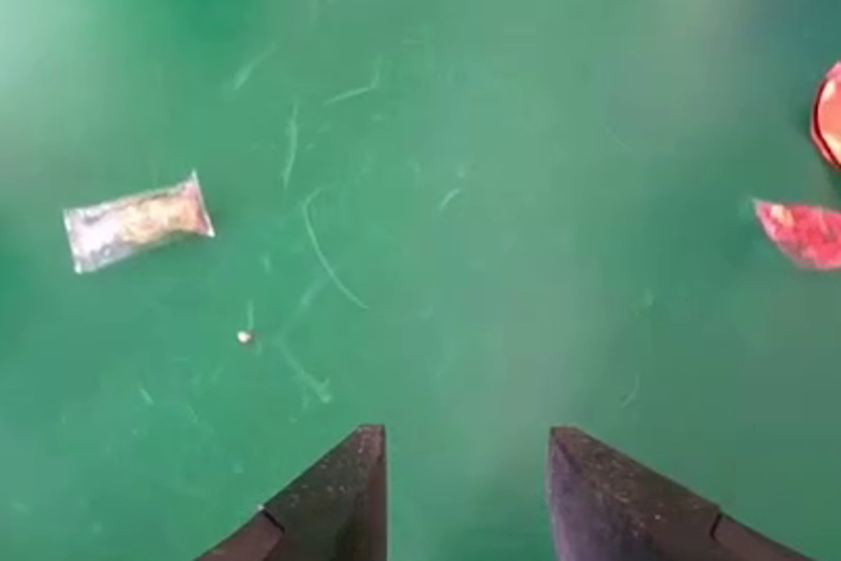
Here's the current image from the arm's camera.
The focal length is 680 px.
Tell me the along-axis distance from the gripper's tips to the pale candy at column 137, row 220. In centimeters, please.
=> about 27.1 centimeters
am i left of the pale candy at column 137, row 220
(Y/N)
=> N
